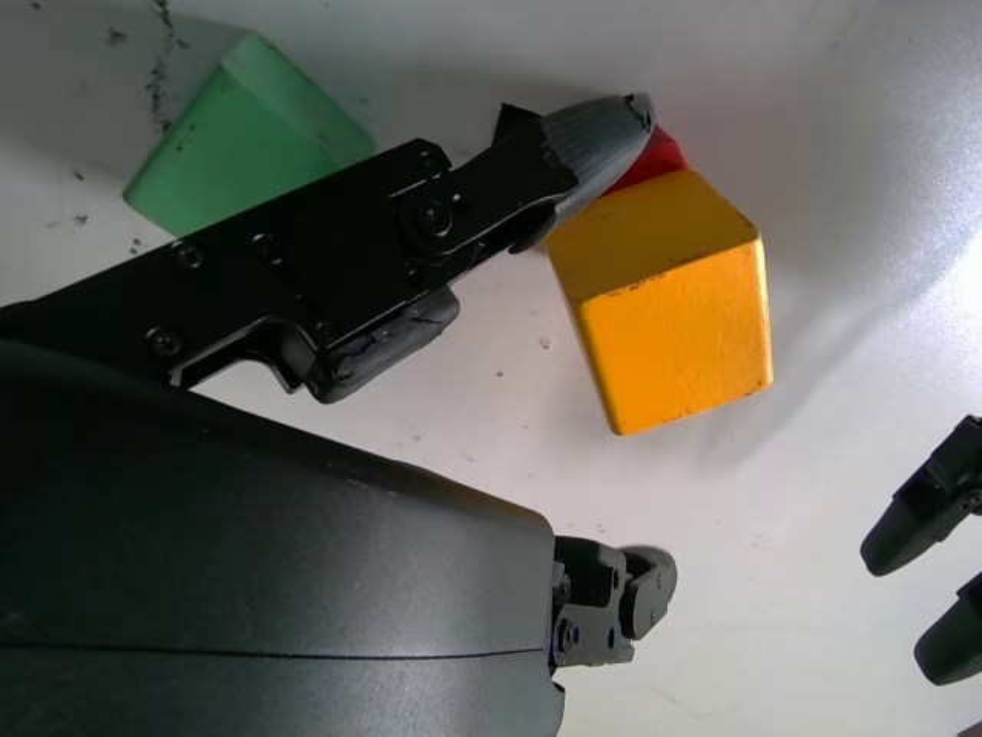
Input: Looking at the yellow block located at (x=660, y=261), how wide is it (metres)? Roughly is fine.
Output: 0.04
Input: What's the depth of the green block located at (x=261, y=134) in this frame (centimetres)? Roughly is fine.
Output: 16
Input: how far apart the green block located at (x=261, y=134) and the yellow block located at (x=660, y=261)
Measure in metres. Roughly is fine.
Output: 0.11
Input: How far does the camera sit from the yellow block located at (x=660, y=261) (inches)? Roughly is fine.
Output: 5
